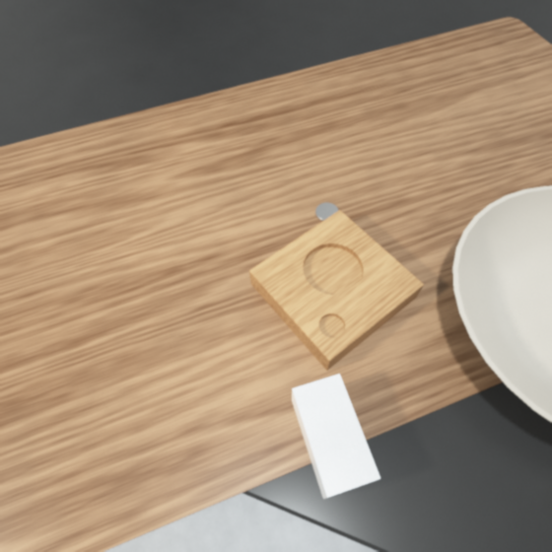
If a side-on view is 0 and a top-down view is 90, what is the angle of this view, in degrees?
60°.
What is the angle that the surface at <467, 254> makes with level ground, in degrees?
53°.
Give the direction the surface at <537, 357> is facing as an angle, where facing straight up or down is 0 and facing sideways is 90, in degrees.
0°.
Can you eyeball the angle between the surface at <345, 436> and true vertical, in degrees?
90°.
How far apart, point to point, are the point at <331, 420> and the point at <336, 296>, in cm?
8 centimeters.
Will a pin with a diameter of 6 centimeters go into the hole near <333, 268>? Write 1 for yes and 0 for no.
0
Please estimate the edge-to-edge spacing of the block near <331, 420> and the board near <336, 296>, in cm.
1 centimeter.
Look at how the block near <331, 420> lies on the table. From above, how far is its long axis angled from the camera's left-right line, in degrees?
73°.
